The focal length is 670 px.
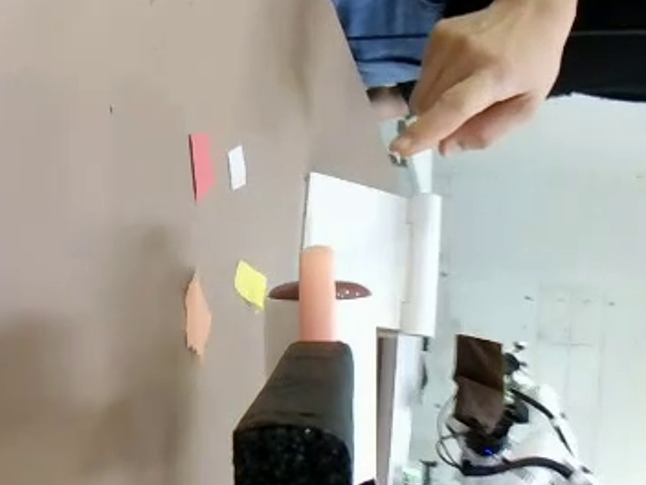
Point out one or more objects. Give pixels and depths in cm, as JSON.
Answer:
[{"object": "table", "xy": [37, 237], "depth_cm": 17.5}, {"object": "scraps", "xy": [202, 166], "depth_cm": 28.9}]

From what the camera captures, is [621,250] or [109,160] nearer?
[109,160]

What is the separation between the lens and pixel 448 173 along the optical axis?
4235 millimetres

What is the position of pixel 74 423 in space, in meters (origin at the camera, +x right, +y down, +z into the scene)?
(-0.077, 0.056, 0.192)

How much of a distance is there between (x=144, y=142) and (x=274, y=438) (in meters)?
0.165

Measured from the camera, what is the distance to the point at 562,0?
1.459 ft

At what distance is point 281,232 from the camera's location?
0.409 m

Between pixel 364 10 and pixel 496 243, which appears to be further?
pixel 496 243

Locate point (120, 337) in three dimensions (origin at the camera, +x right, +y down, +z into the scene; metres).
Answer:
(-0.070, 0.032, 0.220)

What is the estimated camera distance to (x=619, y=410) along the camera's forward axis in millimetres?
3623

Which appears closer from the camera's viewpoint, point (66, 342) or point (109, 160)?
point (66, 342)

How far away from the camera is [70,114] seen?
19.0 cm

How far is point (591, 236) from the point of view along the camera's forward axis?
386.8 centimetres

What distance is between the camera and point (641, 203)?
3796 mm

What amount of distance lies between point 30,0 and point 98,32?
0.118ft

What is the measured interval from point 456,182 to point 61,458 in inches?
163.63

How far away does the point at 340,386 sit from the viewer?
12.3 centimetres

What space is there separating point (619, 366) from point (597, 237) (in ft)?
2.566
